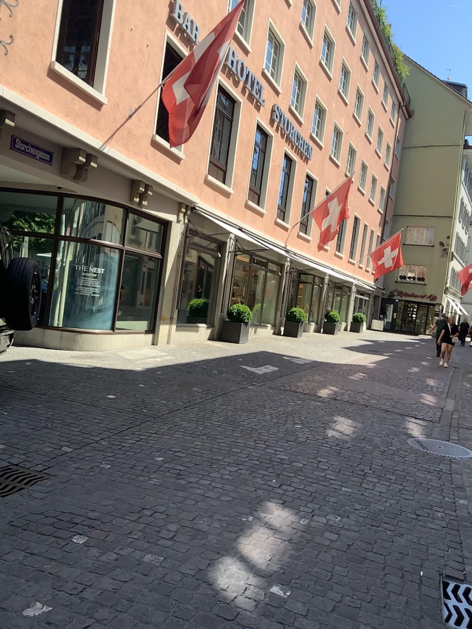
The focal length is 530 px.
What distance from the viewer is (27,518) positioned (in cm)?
294

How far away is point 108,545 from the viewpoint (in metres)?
2.71

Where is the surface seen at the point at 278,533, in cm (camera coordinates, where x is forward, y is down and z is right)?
(313, 131, 24)

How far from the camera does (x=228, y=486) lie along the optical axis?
12.4ft

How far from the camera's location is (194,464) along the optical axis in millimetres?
4168

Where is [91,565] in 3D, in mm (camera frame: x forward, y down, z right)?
(2500, 1201, -694)

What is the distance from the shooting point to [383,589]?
2.70m

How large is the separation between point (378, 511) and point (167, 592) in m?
1.91

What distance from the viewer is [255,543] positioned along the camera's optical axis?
9.71 ft

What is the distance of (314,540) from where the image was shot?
3.12m

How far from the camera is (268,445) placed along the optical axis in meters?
4.95

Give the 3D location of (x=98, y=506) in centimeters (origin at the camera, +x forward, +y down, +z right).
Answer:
(320, 118, -84)

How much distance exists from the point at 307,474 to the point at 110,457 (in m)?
1.58

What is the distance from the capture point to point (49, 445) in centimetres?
431
